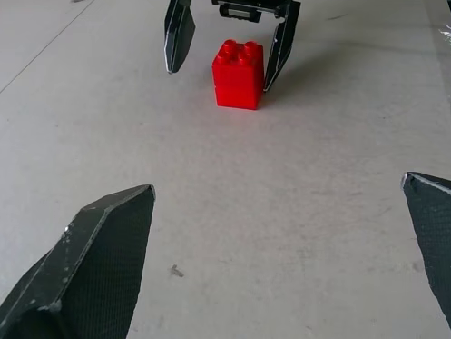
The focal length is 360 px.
Can you estimate how wide the red cube at pixel (236, 73) actually is? (Unit: centimeters) No need to be exact. Leave out the unit.
4
